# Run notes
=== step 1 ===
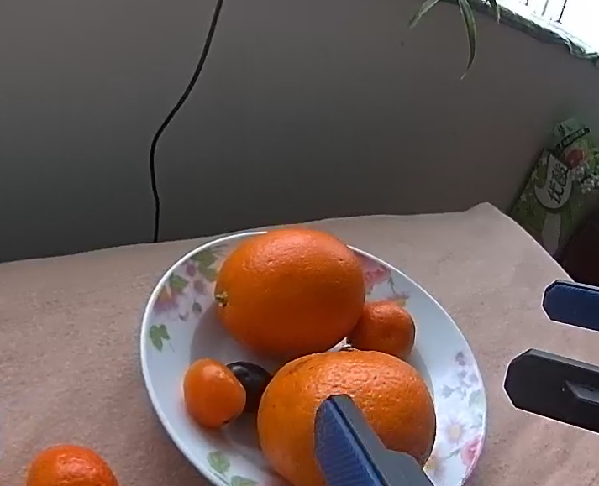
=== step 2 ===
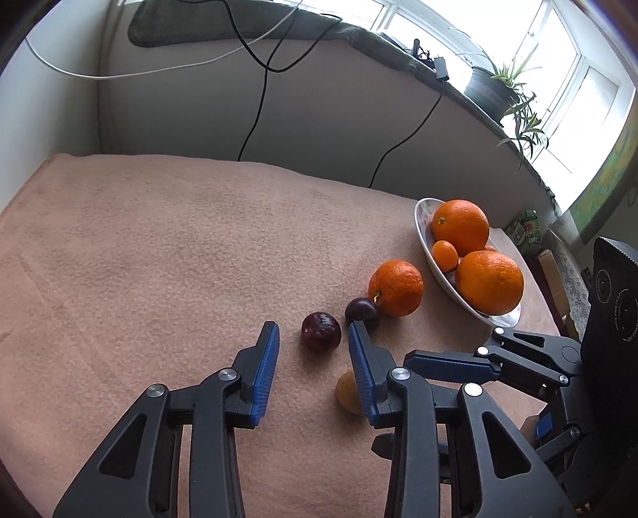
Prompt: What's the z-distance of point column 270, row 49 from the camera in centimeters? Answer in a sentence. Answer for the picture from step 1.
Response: Its depth is about 43.6 cm.

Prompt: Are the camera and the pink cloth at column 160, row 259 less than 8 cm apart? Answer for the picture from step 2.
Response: No

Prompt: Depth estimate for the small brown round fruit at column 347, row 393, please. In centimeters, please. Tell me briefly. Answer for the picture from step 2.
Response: 11.5 cm or so.

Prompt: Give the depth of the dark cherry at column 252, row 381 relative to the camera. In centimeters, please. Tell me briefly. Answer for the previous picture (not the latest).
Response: 22.1 cm from the camera.

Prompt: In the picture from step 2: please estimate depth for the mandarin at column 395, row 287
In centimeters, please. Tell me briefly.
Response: 15.5 cm from the camera.

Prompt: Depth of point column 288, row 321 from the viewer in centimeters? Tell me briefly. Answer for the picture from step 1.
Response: Roughly 23.3 cm from the viewpoint.

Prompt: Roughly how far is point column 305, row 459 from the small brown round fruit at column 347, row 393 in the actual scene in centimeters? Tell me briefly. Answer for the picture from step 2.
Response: 4.4 cm

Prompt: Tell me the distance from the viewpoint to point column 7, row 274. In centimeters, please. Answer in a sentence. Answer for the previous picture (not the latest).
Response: It's roughly 25.3 cm from the lens.

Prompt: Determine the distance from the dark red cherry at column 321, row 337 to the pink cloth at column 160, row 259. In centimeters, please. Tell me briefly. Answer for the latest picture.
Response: Close to 11.3 cm.

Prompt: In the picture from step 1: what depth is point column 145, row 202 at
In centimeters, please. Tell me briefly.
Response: 45.7 cm from the camera.

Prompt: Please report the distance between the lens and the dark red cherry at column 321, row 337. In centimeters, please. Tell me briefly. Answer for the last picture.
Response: 13.1 cm, roughly.

